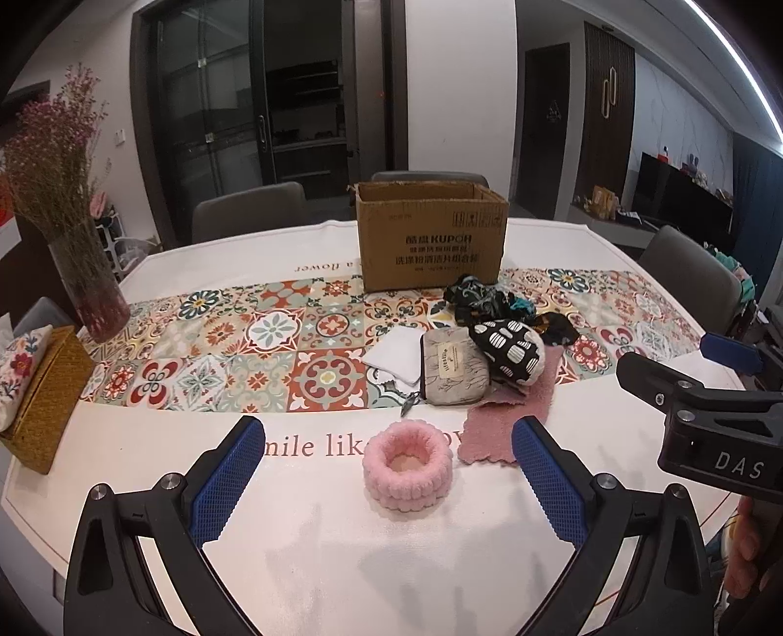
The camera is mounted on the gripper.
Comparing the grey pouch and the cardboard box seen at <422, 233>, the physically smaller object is the grey pouch.
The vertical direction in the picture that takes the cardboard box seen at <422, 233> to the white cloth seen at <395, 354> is down.
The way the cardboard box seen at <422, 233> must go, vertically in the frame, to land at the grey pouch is down.
